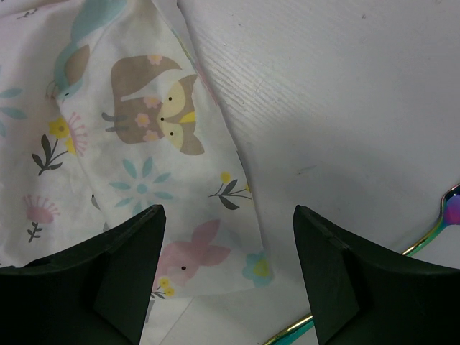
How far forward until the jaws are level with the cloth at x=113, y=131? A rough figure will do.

5 centimetres

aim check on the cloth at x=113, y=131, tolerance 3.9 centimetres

no

